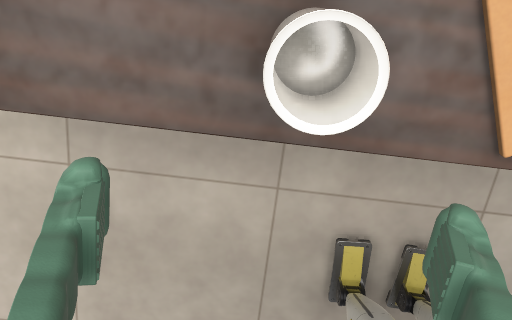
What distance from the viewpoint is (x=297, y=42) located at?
390mm

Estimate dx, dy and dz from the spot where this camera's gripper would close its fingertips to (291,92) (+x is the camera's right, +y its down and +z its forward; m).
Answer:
(0.026, -0.083, 0.220)

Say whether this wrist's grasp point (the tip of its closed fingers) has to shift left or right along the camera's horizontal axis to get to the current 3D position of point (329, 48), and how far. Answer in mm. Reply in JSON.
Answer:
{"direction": "right", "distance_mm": 59}

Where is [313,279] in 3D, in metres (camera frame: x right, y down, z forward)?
(0.180, 0.374, 1.381)

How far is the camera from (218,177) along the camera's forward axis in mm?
1259

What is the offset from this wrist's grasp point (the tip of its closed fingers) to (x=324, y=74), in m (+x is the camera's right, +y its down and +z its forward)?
(0.056, -0.100, 0.224)

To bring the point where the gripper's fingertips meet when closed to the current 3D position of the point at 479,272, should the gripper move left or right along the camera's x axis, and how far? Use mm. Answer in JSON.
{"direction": "right", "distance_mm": 62}

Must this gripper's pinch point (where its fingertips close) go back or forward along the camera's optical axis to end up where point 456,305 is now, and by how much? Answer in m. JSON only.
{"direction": "back", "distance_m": 0.035}

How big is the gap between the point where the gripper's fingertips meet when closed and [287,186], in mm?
1092

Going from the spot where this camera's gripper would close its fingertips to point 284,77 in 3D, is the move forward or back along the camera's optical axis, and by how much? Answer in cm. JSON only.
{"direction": "forward", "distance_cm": 22.6}

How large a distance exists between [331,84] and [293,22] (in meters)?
0.118

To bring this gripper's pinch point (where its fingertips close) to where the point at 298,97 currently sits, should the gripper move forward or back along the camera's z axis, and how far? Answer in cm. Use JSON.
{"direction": "forward", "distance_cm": 21.5}

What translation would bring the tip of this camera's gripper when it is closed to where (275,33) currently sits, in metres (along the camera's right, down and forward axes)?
(0.011, -0.129, 0.198)

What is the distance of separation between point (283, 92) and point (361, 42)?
0.240 ft

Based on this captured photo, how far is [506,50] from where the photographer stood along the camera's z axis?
0.378 metres

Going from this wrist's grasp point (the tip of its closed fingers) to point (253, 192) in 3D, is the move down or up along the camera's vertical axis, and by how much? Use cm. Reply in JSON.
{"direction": "down", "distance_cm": 7.2}

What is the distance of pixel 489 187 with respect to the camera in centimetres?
124.6

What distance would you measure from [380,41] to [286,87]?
0.117 meters

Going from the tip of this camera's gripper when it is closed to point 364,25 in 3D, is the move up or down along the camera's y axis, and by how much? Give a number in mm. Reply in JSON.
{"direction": "up", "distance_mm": 112}

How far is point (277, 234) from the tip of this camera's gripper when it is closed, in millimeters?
1167
